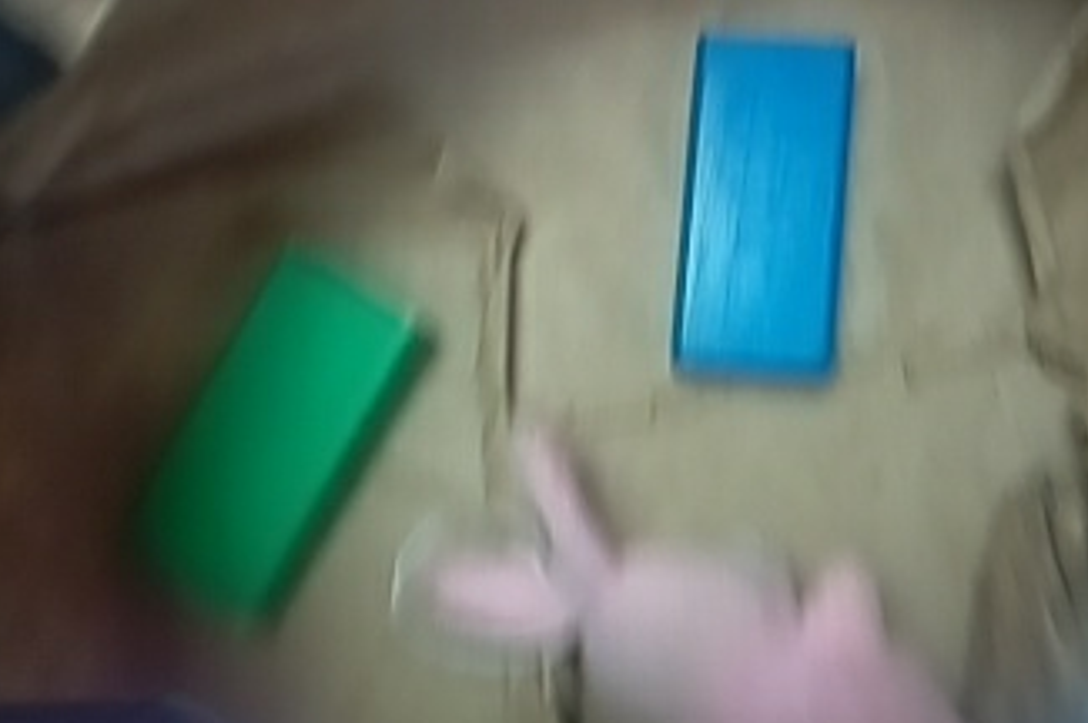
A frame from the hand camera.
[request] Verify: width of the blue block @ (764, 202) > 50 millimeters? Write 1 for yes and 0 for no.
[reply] 0
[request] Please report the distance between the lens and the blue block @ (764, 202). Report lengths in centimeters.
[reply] 20.3 centimeters
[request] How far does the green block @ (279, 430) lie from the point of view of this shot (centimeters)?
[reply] 20.2 centimeters
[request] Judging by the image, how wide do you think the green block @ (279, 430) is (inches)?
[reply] 1.3 inches
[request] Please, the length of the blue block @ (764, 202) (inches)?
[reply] 2.5 inches
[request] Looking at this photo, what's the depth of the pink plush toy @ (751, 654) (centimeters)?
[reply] 18.2 centimeters
